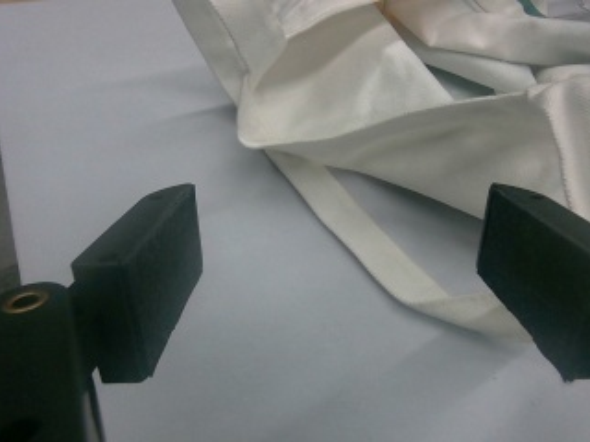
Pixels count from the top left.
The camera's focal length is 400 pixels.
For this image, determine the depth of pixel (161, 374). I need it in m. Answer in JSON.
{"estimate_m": 0.152}
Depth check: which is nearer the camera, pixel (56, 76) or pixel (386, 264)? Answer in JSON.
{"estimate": "pixel (386, 264)"}
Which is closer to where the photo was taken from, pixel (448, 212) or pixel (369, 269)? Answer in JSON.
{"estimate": "pixel (369, 269)"}
